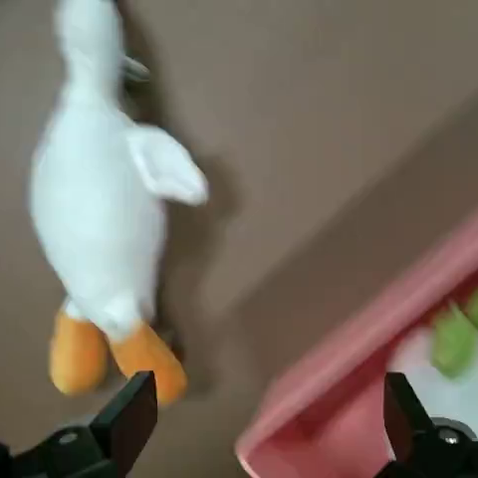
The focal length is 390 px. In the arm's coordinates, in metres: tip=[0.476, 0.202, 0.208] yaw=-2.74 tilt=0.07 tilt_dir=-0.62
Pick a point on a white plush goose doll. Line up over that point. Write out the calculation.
White plush goose doll: pixel (106, 169)
Going straight down, the gripper lands at: (294, 287)
Error right in the image ≈ -0.138 m
Error up in the image ≈ 0.101 m
Image right, in the arm's axes = (cos(yaw), sin(yaw)) = (cos(-2.74), sin(-2.74)) = (-0.920, -0.391)
Image up, in the arm's axes = (-sin(yaw), cos(yaw)) = (0.391, -0.920)
Move = error right × image right + error up × image up = -0.138 × (-0.920, -0.391) + 0.101 × (0.391, -0.920) = (0.166, -0.039) m
New position = tip + move = (0.476, 0.202) + (0.166, -0.039) = (0.642, 0.163) m
Length of the move = √(0.166² + (-0.039)²) = 0.171 m
Lined up before the move (within 0.02 m)? 0.171 ≥ 0.02, so no
